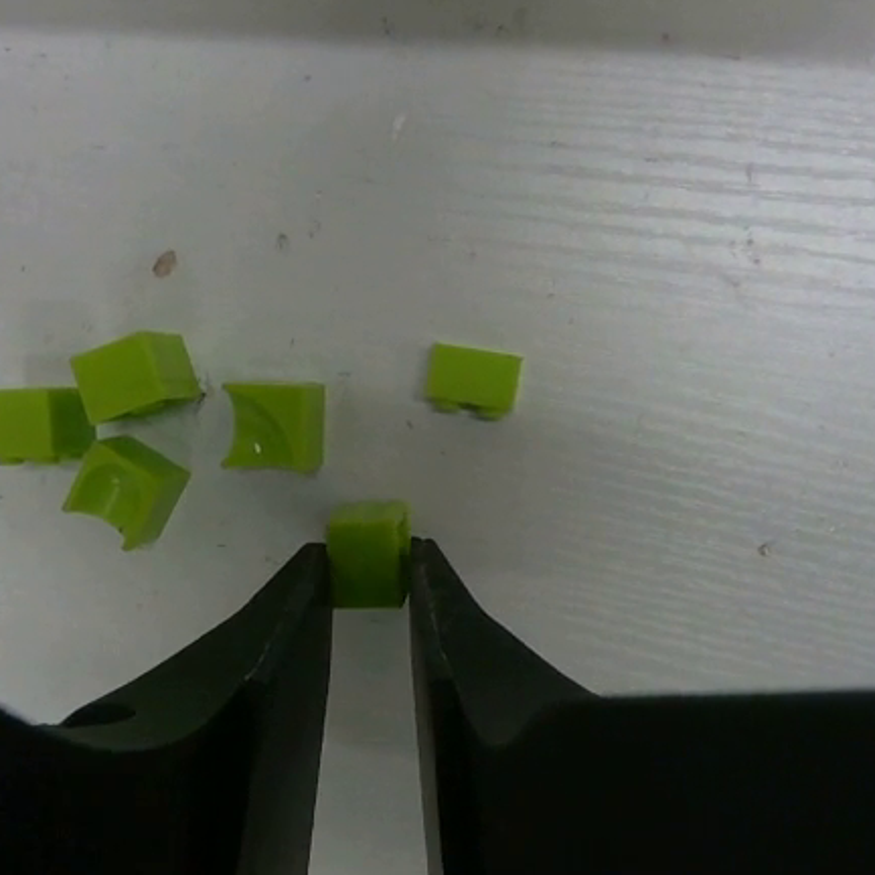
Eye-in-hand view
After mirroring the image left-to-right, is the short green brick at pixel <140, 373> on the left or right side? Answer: right
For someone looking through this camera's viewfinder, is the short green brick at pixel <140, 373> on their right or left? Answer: left
